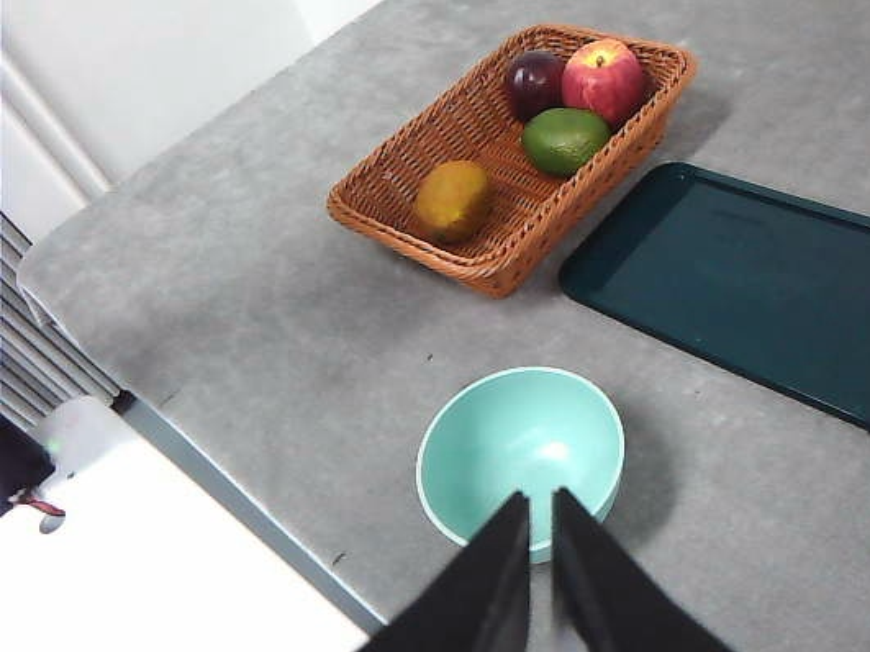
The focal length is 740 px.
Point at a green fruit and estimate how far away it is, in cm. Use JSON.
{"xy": [566, 140], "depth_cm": 58.8}
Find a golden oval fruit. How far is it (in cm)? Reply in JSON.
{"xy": [454, 199], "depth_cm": 57.1}
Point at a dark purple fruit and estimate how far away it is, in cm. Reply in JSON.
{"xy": [531, 81], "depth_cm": 63.1}
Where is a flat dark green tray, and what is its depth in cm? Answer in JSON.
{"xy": [785, 290], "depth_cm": 51.1}
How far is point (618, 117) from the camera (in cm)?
61.0
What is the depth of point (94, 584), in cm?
48.1
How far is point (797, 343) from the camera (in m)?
0.480
